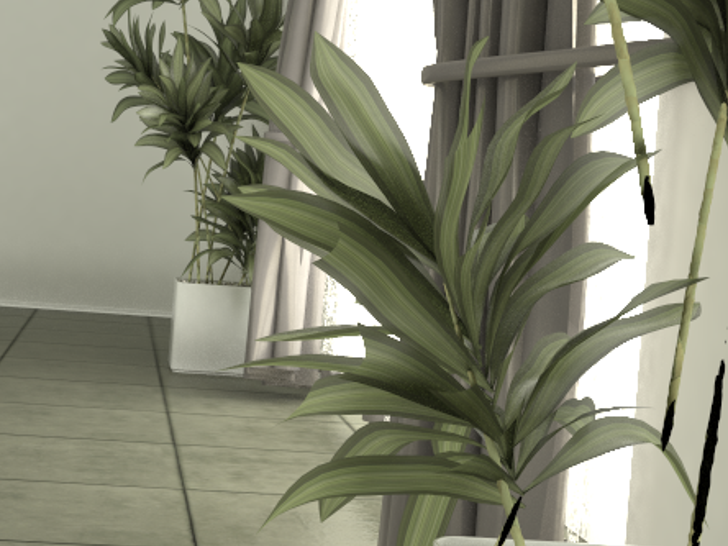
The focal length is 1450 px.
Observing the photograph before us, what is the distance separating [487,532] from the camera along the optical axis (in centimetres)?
231

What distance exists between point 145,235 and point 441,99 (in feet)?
19.4

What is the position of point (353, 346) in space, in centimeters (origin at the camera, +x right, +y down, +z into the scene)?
(-3, 23, 449)

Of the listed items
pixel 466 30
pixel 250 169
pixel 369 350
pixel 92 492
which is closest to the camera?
pixel 369 350

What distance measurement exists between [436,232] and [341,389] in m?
0.19

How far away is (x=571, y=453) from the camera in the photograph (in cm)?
155

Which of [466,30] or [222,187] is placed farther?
[222,187]

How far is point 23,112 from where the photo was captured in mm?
7985

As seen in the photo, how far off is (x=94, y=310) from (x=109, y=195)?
0.65 metres

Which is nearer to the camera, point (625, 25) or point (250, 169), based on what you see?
point (625, 25)

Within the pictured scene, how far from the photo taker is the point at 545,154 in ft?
5.41

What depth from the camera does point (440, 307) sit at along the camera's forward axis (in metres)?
1.58

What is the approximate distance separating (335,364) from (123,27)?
268 inches

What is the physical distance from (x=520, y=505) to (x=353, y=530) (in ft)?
5.62

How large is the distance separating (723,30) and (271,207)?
0.60 metres

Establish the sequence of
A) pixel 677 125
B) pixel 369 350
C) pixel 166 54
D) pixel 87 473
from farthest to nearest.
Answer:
pixel 166 54 > pixel 87 473 > pixel 677 125 > pixel 369 350

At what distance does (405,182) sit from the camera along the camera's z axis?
1.58m

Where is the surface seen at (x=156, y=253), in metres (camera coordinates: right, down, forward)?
(-1.17, -0.11, 8.15)

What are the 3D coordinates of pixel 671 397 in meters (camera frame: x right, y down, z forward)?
(0.31, 0.13, 1.50)

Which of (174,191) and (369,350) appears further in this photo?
(174,191)

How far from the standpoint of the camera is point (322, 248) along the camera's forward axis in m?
1.59

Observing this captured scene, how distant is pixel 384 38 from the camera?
175 inches

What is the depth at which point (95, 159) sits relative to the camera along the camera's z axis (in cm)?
806
